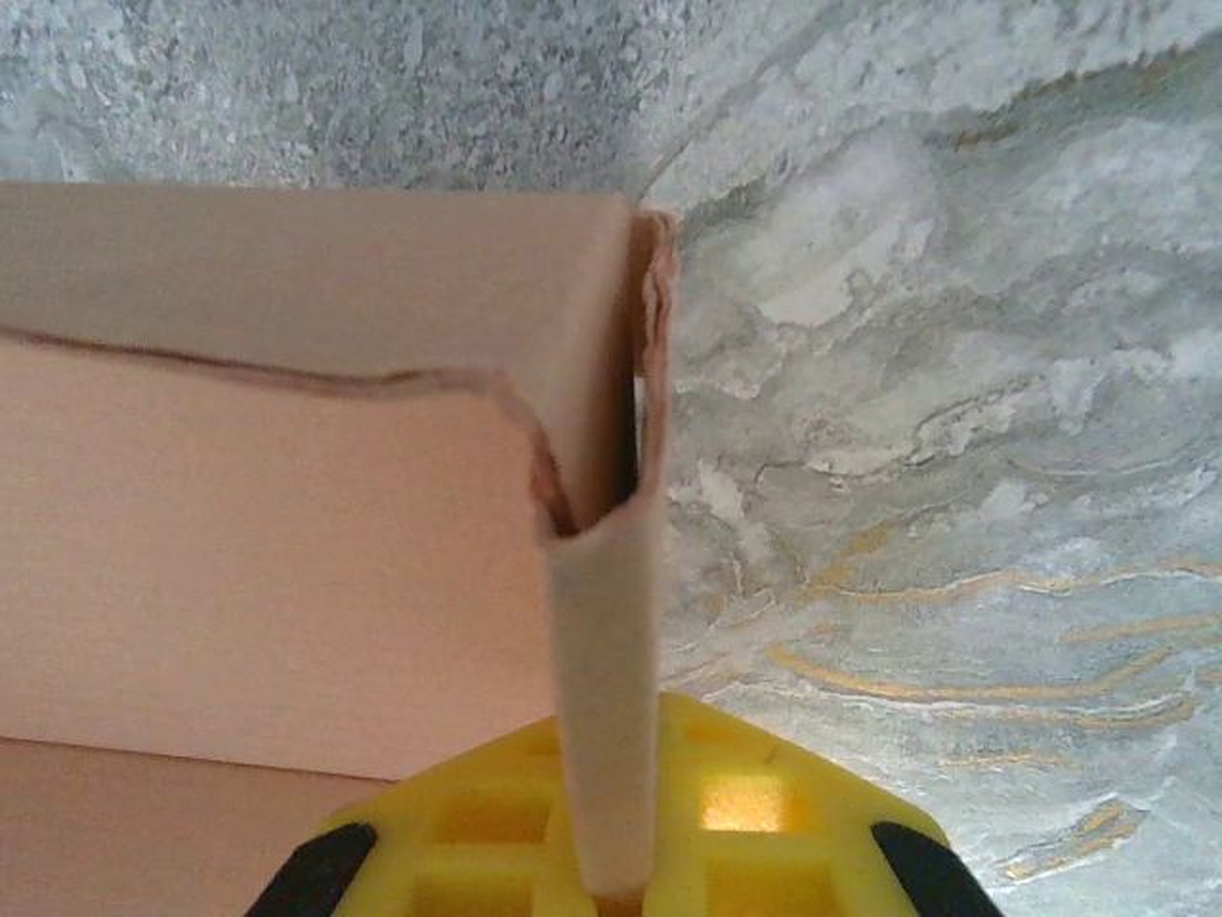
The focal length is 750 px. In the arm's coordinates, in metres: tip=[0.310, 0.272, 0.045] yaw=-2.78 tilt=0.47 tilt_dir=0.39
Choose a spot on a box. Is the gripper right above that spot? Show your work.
Box: pixel (319, 444)
Where the gripper would land: (702, 615)
Gap right in the picture ≈ -0.039 m
Gap up in the picture ≈ 0.035 m
Picture right, in the arm's axes = (cos(yaw), sin(yaw)) = (cos(-2.78), sin(-2.78)) = (-0.935, -0.354)
Picture up, in the arm's axes = (-sin(yaw), cos(yaw)) = (0.354, -0.935)
Move = gap right × picture right + gap up × picture up = -0.039 × (-0.935, -0.354) + 0.035 × (0.354, -0.935) = (0.049, -0.019) m
New position = tip + move = (0.310, 0.272) + (0.049, -0.019) = (0.359, 0.253) m
Distance to move = √(0.049² + (-0.019)²) = 0.053 m
Lined up (within 0.02 m)? 0.053 ≥ 0.02, so no
